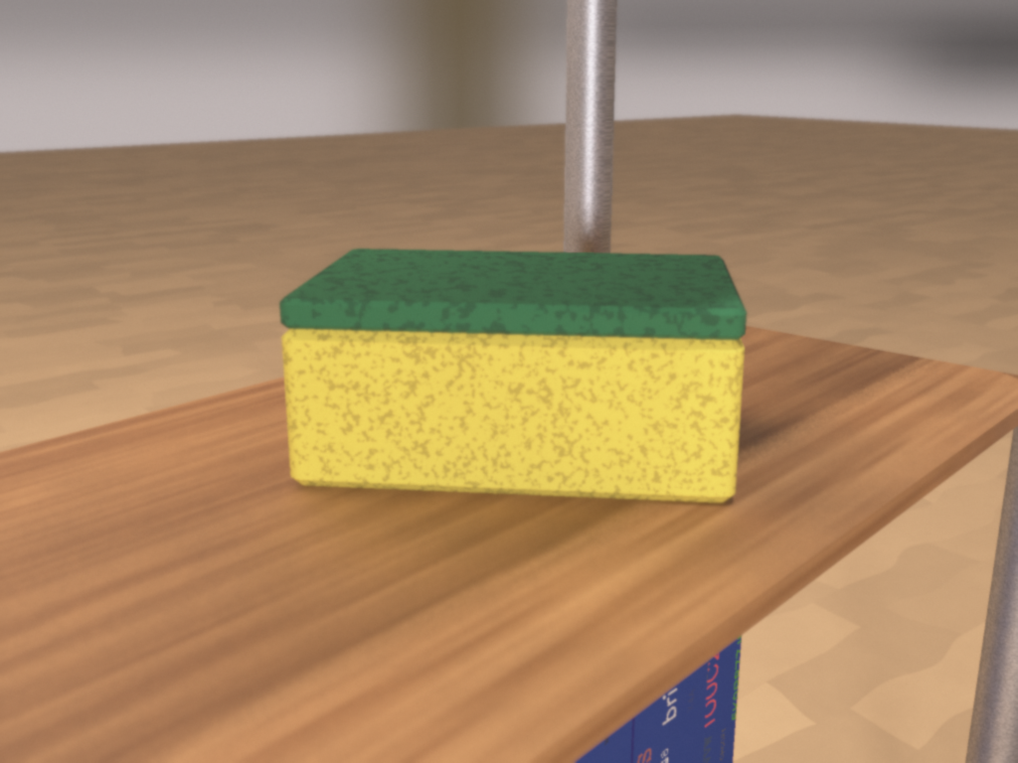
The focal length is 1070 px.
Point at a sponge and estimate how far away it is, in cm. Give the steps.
Pixel: (517, 374)
Edges: (283, 360), (742, 379)
Size in the image = √((742 - 283)² + (379 - 360)²) = 459 px
True size ≈ 8.8 cm
Distance from the camera = focal length × true size / size in the image = 1070 × 8.8 / 459 = 20.5 cm
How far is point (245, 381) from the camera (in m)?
1.136
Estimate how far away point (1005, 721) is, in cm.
30.9
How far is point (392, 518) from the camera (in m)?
0.204
